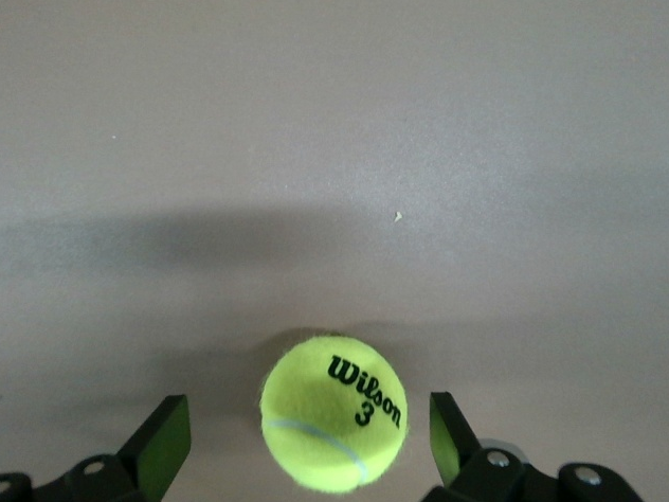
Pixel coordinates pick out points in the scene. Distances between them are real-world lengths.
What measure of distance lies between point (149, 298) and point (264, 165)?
0.305 ft

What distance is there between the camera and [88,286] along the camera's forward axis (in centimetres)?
21.7

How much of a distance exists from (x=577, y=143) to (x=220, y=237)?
0.646 feet

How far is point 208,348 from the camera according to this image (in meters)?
0.220

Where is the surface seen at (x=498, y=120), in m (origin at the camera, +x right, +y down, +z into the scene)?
(0.086, -0.069, 0.216)

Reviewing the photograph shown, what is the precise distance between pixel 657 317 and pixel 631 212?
0.061m

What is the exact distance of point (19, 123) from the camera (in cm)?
21.0

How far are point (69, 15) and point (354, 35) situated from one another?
0.474 feet

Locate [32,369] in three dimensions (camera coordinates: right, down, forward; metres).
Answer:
(-0.163, 0.064, 0.219)

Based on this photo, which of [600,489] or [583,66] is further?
[583,66]

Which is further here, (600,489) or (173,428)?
(173,428)

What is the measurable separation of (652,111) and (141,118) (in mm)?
271

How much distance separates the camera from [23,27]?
0.207 meters

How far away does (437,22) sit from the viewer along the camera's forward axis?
21.2 centimetres

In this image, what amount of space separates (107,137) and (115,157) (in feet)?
0.036

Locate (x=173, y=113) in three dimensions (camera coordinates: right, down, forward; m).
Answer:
(-0.084, -0.071, 0.212)

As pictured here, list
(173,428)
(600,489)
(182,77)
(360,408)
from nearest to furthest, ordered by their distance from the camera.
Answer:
(600,489)
(173,428)
(360,408)
(182,77)

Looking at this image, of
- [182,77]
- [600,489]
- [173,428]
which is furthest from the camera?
[182,77]

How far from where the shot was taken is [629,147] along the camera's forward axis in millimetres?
218

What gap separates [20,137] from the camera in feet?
0.691

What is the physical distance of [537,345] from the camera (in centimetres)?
22.4

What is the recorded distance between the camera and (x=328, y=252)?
218mm

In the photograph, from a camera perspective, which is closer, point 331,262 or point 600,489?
point 600,489
